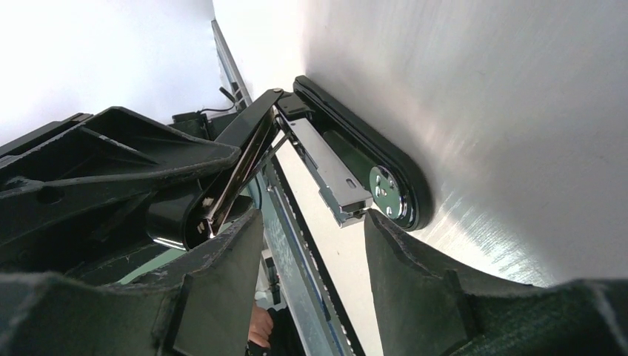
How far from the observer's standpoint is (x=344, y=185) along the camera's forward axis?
6.42 inches

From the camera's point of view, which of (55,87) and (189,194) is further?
(55,87)

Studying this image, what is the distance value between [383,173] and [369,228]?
39 mm

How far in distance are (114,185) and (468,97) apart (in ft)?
0.49

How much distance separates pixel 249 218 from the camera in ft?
0.41

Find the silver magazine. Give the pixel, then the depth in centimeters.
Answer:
[325,170], 17.3 centimeters

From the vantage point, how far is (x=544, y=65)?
0.275 ft

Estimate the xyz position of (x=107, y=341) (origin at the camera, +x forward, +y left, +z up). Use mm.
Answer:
(43, 29, -22)

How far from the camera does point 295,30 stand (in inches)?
9.87

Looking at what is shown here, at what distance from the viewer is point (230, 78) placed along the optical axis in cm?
68.0

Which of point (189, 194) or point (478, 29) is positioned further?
point (189, 194)

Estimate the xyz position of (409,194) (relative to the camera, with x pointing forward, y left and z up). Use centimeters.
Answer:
(14.8, -4.3, -0.8)

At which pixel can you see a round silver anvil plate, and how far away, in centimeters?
[388, 193], 16.1 centimeters

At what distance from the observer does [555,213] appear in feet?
0.30

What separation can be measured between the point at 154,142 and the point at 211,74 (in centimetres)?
72.8

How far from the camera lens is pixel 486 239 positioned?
0.12 m

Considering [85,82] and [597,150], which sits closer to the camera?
[597,150]

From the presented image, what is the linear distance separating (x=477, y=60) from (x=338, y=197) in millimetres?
83

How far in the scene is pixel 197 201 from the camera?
15.3cm
